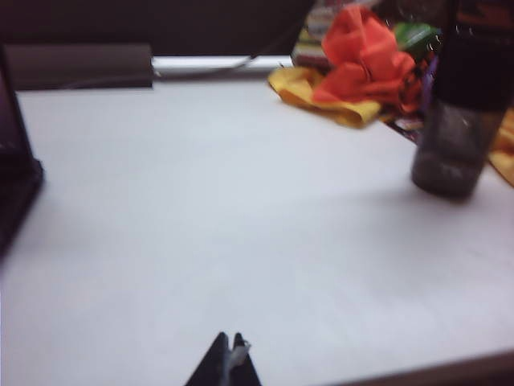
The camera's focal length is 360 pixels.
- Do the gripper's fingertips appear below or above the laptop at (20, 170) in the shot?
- Below
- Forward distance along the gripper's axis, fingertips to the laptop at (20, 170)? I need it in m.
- About 0.251 metres
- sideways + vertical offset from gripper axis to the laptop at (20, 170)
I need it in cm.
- 23.3 centimetres left and 8.9 centimetres down
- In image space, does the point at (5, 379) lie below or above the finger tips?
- Below
